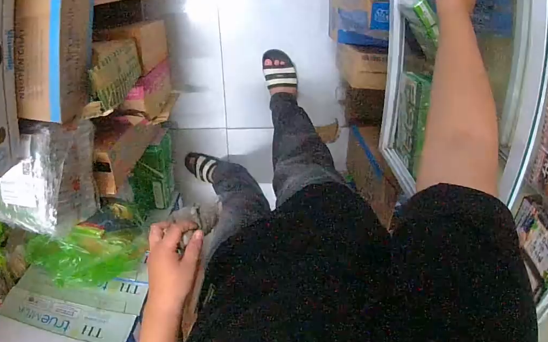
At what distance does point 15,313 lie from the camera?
2.160 feet

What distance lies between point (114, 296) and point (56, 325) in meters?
0.19

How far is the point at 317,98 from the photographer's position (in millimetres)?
1160

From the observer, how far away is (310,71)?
111.1 centimetres

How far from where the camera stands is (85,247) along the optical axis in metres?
0.66

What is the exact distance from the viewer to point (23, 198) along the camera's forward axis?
1.720 ft

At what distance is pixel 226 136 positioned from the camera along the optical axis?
4.031 ft

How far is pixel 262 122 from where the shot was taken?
115.2 centimetres

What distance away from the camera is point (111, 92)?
61.6 cm

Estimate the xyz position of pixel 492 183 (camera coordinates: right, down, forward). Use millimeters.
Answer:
(217, 18, 273)

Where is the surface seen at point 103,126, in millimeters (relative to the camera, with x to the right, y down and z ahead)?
(-388, -98, 682)

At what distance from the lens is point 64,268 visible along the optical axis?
619mm

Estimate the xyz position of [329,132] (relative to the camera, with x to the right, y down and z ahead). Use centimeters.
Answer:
(20.9, -13.8, 123.0)
